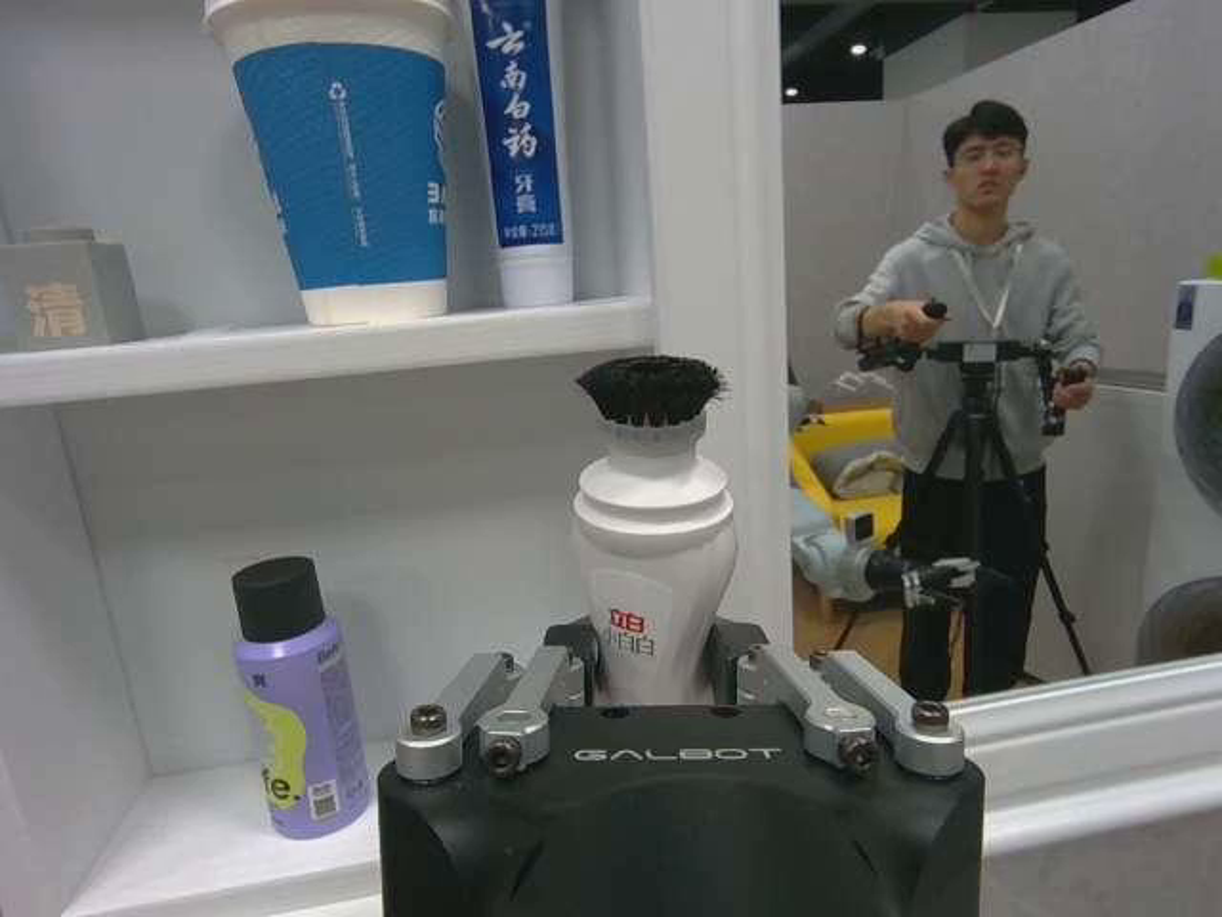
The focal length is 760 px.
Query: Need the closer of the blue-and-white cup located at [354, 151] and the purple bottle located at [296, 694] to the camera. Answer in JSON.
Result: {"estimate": "blue-and-white cup"}
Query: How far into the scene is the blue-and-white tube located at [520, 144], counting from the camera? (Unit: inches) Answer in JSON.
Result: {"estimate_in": 11.5}
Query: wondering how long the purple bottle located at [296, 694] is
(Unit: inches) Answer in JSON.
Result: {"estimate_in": 4.9}
